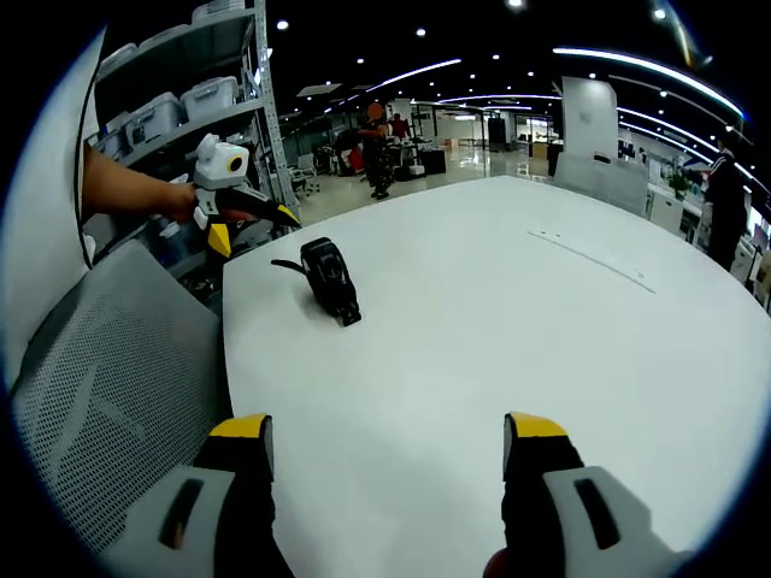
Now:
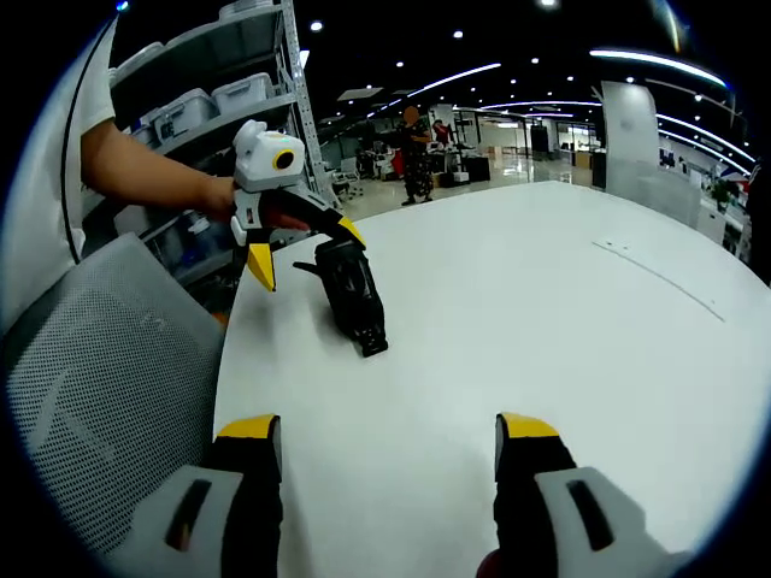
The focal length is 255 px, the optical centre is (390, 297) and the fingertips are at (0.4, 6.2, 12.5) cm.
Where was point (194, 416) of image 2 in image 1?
[203, 398]
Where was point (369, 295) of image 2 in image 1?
[344, 281]
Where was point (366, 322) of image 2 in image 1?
[344, 302]
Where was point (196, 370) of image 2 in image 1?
[202, 356]
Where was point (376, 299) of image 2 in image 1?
[349, 283]
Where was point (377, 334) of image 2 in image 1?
[353, 309]
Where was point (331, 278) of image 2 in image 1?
[316, 268]
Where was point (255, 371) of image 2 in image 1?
[251, 350]
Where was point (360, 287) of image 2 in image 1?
[339, 274]
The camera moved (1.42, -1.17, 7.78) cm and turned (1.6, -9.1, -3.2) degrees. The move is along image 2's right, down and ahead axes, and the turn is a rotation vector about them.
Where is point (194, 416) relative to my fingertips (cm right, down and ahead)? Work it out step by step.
Match in image 1: (203, 398)
Lens distortion: too large to triangulate
Depth: about 17.7 cm
Right of the camera: about -19.5 cm
Down from the camera: about 11.7 cm
Offset = (right, down, depth) - fingertips = (-19.5, 11.7, 17.7) - (0.4, 6.2, 12.5) = (-19.9, 5.5, 5.2) cm
Between the fingers? no
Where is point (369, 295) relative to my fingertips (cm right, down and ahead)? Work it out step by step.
Match in image 1: (344, 281)
Lens distortion: small
Without the rotation = (344, 281) rotated by (-1.6, 9.1, 3.2) degrees = (386, 287)
Disparity in x = 386 - 369 = 17 px
Pixels from centre = 386 - 390 = -4 px
Depth = (focal length * move right - pixels from centre * move ahead) / disparity = (255 * 1.42 - (-4) * 7.78) / 17 = (362.1 - (-31.12)) / 17 = 393.22 / 17 = 23.1 cm
Right of the camera = (x - centre x) * depth / focal length = (369 - 390) * 23.1 / 255 = -1.9 cm
Down from the camera = (y - centre y) * depth / focal length = (295 - 297) * 23.1 / 255 = -0.2 cm
Offset = (right, down, depth) - fingertips = (-1.9, -0.2, 23.1) - (0.4, 6.2, 12.5) = (-2.3, -6.4, 10.6) cm
Between the fingers? no
